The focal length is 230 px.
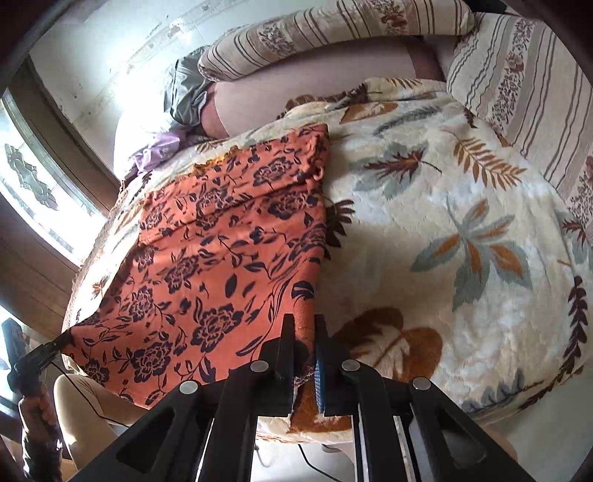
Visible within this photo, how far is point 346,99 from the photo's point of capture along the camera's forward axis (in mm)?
474

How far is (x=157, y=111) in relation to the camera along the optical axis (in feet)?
1.975

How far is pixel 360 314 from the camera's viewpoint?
0.219 meters

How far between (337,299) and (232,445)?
202mm

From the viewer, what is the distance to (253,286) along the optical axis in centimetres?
26.4

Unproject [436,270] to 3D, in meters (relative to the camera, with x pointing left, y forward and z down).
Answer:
(-0.147, 0.211, 0.008)

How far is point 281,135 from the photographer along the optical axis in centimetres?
50.2

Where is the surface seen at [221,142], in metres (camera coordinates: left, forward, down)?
(0.249, 0.633, -0.390)

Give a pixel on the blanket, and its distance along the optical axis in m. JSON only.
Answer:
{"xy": [444, 230], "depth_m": 0.232}

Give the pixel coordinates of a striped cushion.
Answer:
(527, 89)

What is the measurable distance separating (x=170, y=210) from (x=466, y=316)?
21.29 inches

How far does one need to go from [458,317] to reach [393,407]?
0.169 meters

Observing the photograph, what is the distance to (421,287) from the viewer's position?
20.9 cm

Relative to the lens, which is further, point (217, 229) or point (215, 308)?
point (217, 229)

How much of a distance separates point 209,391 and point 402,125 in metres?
0.512

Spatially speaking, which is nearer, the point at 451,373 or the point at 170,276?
the point at 451,373

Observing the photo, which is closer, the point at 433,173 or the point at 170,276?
the point at 433,173

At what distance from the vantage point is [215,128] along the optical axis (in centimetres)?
63.9

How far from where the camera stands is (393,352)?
188 mm
